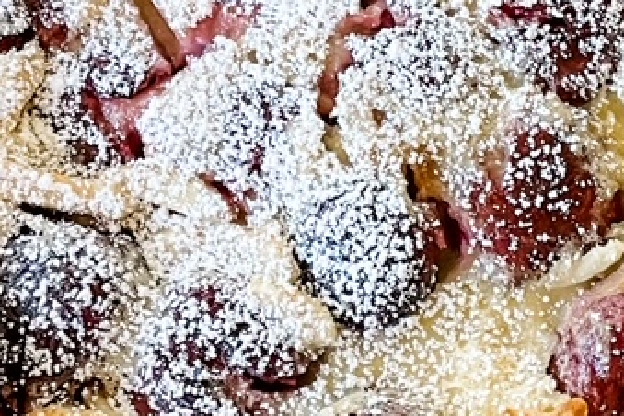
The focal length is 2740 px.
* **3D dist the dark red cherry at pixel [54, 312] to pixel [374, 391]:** 48 mm
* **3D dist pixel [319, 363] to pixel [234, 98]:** 41 mm
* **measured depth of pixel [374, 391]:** 396 mm
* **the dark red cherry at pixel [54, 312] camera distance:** 394 mm
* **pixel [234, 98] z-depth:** 406 mm
